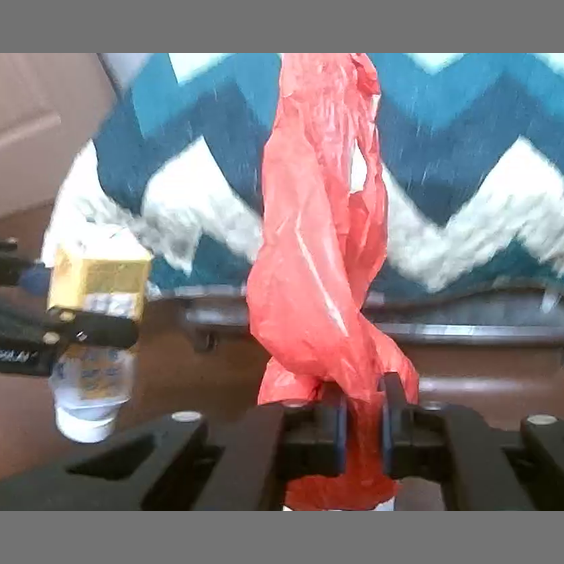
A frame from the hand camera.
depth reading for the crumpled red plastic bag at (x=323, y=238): 12.5 centimetres
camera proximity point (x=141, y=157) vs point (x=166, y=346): point (x=141, y=157)
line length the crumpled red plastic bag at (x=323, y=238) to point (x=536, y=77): 41.3 centimetres
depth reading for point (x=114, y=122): 52.2 centimetres
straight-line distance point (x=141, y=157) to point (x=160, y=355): 41.8 centimetres
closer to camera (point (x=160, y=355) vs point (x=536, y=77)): point (x=536, y=77)
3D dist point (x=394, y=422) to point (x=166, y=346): 75.0 centimetres
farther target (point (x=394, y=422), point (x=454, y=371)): point (x=454, y=371)
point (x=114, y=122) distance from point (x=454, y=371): 54.3 centimetres
